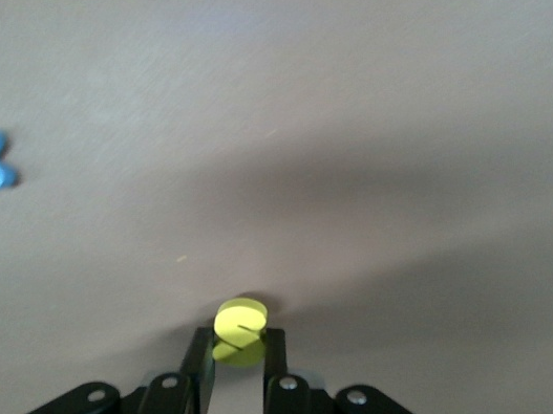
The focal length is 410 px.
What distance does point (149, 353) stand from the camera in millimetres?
170

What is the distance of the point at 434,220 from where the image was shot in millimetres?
164

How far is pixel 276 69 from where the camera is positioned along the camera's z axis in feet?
0.504

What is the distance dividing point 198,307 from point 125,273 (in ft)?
0.109

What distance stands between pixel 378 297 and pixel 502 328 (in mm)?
55

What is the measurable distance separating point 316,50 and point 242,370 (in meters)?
0.133

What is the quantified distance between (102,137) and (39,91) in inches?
1.15

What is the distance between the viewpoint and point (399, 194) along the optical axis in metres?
0.162

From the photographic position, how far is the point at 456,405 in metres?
0.177

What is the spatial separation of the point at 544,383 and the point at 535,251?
2.36 inches

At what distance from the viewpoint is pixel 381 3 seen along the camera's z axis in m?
0.151

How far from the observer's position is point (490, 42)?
15.4 cm

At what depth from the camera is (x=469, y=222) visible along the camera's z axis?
16.5 cm

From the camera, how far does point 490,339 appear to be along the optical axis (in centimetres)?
17.3

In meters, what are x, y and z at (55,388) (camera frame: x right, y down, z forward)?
(-0.095, 0.078, 0.171)

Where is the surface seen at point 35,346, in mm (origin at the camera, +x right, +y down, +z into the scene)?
(-102, 59, 168)

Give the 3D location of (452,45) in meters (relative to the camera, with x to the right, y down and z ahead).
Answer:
(0.067, -0.061, 0.154)
